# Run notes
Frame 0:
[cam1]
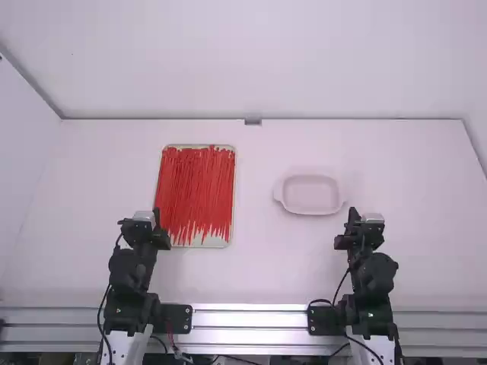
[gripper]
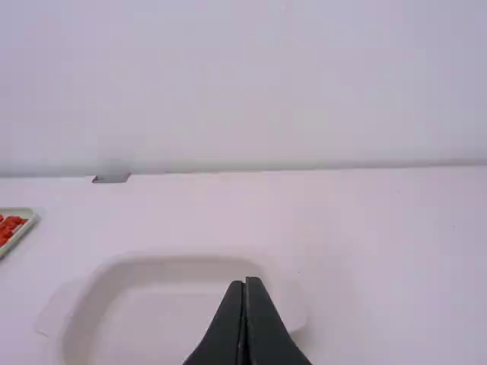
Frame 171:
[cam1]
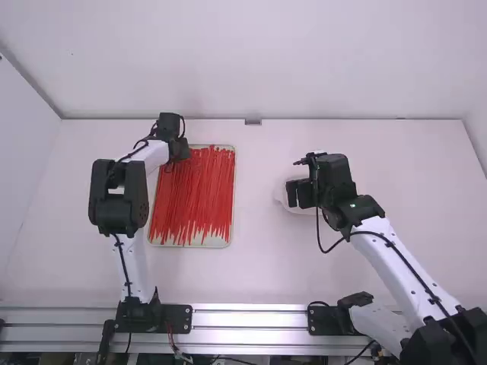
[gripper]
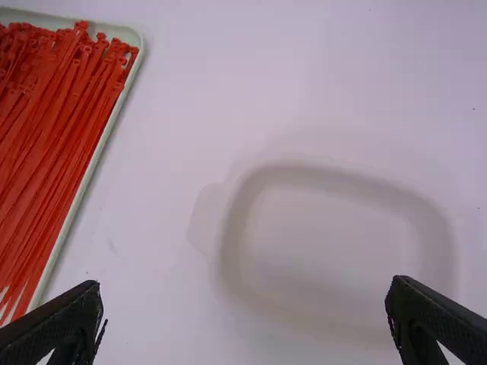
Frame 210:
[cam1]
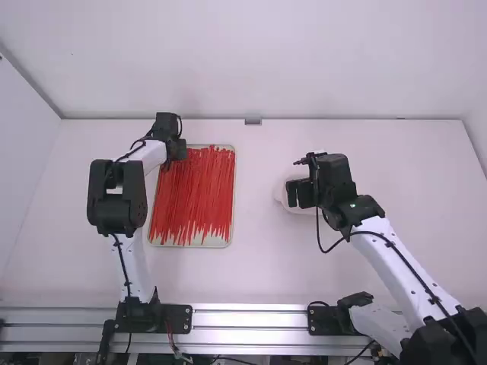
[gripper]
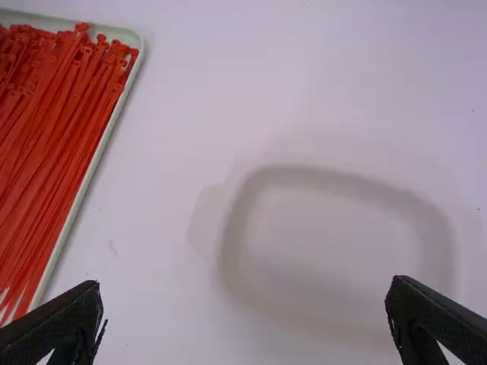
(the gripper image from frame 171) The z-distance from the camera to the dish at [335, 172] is 294 millimetres.
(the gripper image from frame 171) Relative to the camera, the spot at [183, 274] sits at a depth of 278 millimetres.
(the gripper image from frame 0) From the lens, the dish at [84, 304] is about 282 millimetres away.
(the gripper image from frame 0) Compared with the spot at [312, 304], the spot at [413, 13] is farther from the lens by 158 millimetres.
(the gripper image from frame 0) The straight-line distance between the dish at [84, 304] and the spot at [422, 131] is 616 millimetres.
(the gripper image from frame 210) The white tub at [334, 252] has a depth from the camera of 272 millimetres.
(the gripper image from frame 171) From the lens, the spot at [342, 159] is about 300 millimetres away.
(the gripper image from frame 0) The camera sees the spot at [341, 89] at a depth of 530 millimetres.
